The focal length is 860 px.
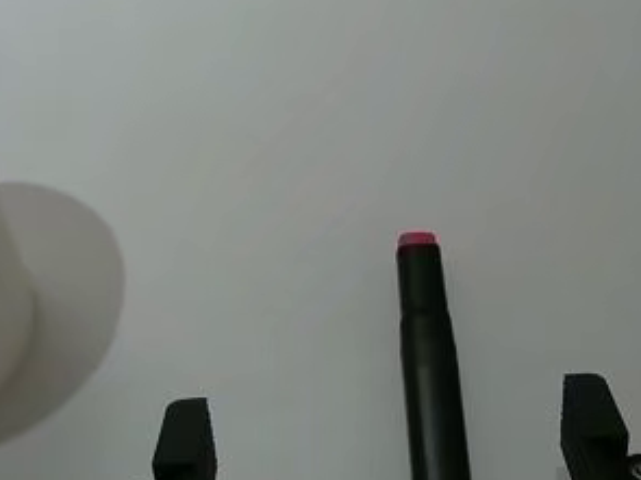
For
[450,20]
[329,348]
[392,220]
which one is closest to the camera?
[329,348]

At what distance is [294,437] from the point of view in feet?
0.814

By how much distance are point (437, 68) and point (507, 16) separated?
4.1cm

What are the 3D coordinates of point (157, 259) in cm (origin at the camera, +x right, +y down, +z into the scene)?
(-5.2, 0.6, 28.1)

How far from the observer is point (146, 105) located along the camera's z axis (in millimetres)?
316

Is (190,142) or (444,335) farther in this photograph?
(190,142)

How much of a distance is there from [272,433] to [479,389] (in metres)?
0.061

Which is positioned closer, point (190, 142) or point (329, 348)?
point (329, 348)

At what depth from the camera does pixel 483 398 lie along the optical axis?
9.88 inches

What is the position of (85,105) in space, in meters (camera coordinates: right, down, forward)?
(-0.086, -0.050, 0.318)

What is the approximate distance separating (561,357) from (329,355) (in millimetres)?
70

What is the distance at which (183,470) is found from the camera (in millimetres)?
160

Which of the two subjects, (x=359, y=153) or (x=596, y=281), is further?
(x=359, y=153)

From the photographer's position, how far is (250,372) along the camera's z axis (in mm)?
259

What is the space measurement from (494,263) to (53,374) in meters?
0.139

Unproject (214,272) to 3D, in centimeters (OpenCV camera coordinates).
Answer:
(-3.3, 1.0, 27.7)

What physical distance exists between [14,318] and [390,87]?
6.06 inches

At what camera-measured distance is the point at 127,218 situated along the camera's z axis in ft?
0.951

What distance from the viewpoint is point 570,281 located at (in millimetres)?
271

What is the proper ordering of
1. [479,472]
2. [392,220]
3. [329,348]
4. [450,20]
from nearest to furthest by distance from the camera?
1. [479,472]
2. [329,348]
3. [392,220]
4. [450,20]

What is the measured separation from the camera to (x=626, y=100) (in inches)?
12.18

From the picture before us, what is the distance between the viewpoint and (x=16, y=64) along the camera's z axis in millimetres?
330

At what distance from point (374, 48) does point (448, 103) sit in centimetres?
3.8
